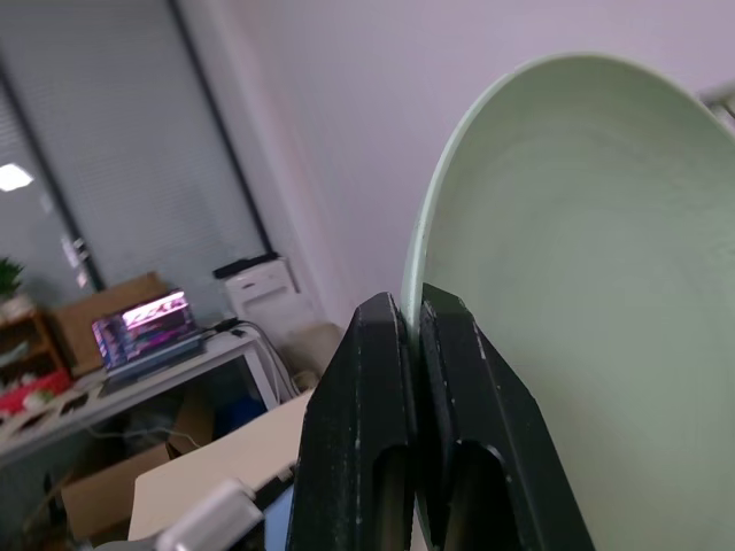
measured depth of the point at 730,218 = 16.3 centimetres.
the point at 719,208 depth from viewpoint = 16.3 centimetres.
depth to the point at 462,369 = 6.8 centimetres.
more distant of the point at 211,532 / the point at 527,313 = The point at 211,532.
more remote of the point at 518,280 and the point at 379,324 = The point at 518,280.
